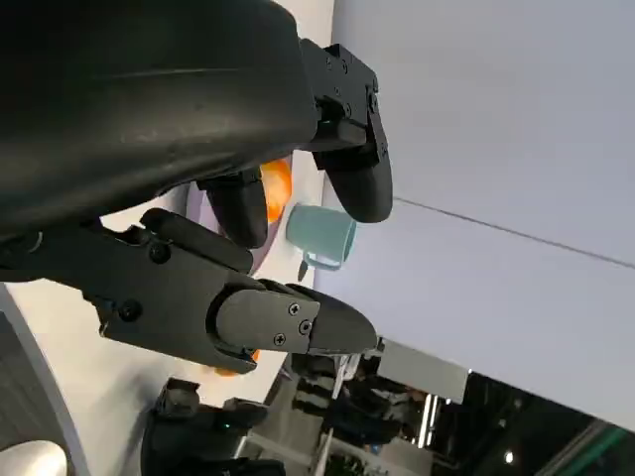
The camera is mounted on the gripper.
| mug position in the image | (323, 235) |
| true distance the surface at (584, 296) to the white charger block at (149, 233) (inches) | Not visible |
